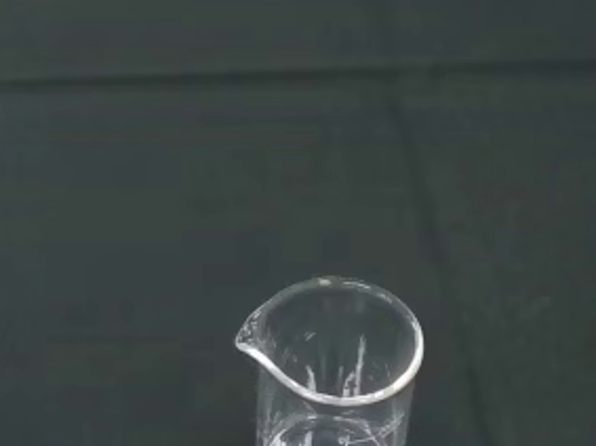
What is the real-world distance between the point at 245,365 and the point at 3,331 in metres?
0.124

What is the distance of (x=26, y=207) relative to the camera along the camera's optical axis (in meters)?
0.709

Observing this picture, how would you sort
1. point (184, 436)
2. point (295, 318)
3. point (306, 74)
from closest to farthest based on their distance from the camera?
point (295, 318)
point (184, 436)
point (306, 74)

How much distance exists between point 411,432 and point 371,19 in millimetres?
333

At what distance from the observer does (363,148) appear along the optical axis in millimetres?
760

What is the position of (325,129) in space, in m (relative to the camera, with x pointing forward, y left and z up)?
(0.771, -0.017, 0.056)

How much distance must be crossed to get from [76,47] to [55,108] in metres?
0.062

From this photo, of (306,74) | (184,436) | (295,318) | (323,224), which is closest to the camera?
(295,318)

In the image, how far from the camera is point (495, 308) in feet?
2.216

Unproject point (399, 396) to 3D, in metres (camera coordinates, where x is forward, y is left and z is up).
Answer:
(0.520, -0.039, -0.068)

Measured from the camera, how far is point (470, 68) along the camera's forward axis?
0.820 m

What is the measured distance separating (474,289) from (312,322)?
0.155m

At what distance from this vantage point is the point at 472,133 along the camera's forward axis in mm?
775

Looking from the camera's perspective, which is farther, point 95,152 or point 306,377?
point 95,152

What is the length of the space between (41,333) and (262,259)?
12.4cm

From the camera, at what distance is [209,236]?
27.60 inches

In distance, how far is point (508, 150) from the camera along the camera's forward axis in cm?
76.5

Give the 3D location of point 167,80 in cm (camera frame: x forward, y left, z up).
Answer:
(79.7, 8.1, 8.9)

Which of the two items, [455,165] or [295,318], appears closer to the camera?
[295,318]

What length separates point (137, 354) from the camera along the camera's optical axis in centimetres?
64.0

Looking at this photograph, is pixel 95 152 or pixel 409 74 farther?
pixel 409 74

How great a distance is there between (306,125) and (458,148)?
9.0cm

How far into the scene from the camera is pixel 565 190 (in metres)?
0.744
